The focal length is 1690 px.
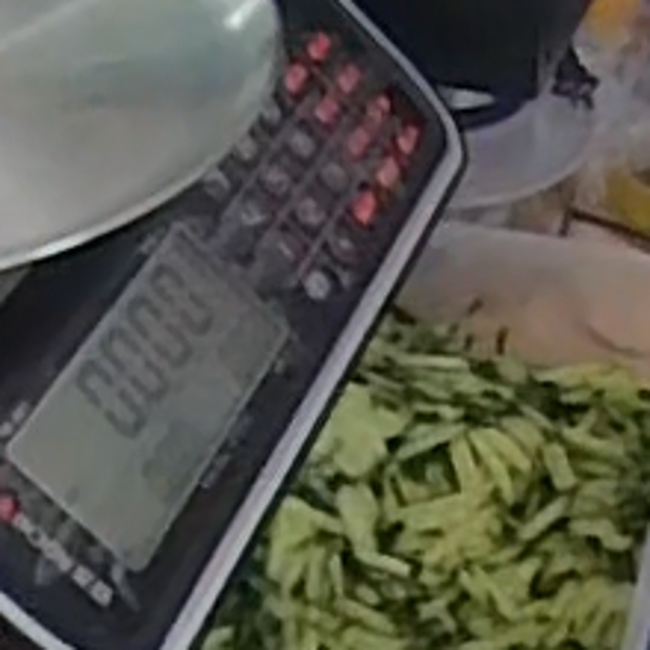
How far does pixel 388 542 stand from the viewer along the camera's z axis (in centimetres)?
79.1

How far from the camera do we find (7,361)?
1.680 feet

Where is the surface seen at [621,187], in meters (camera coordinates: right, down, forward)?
(0.187, -0.086, 1.056)

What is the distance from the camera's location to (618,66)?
104.5 centimetres

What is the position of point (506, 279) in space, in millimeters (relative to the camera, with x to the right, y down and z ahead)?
(98, -25, 910)

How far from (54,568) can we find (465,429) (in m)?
0.373

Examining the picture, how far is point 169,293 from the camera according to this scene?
22.64 inches

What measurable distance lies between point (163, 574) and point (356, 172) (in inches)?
7.97

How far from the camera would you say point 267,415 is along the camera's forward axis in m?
0.577

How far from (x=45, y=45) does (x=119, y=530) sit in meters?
0.189

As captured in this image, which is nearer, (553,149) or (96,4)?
(96,4)

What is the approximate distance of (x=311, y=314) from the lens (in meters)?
0.610

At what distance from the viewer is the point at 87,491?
0.517m

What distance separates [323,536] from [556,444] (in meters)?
0.132

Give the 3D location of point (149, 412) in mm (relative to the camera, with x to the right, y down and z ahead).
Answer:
(-56, 28, 548)

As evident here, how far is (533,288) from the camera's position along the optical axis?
3.010 feet

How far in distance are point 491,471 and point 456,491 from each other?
0.025m

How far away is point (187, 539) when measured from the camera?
20.93 inches

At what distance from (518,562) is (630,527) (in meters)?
0.059
